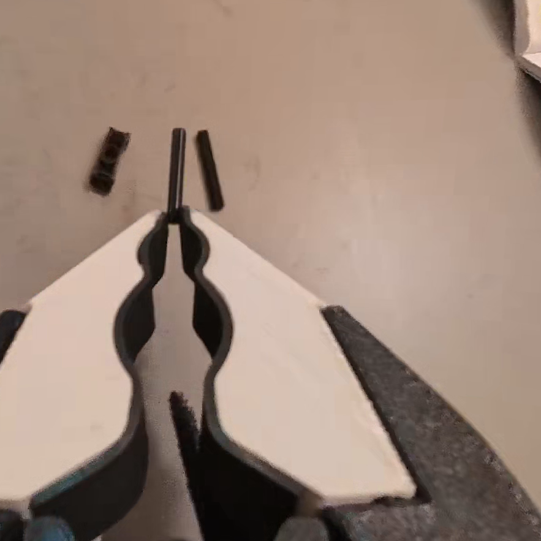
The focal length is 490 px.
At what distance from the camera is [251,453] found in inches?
2.74

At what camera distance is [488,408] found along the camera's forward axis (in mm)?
197

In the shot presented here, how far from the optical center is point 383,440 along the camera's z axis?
7.5 centimetres

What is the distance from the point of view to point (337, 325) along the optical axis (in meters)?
0.10

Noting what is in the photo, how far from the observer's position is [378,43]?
0.715 ft

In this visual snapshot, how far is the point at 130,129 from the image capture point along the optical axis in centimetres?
17.9

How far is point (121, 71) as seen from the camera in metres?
0.18

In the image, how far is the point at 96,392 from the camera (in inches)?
2.92
